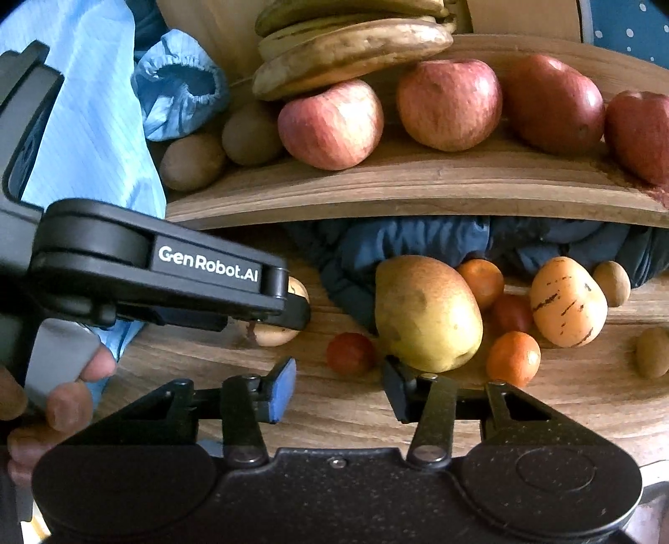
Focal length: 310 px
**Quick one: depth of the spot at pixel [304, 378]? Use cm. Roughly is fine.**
Around 18 centimeters.

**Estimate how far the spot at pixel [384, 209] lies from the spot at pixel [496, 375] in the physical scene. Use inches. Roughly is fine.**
Roughly 4 inches in a straight line.

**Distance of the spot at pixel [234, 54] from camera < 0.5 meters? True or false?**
true

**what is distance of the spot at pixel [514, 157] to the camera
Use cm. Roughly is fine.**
The spot at pixel [514, 157] sits about 15 centimeters away.

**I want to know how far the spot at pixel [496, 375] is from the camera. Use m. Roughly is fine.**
About 0.13 meters from the camera.

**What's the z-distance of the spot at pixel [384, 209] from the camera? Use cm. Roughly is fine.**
It's about 16 centimeters away.

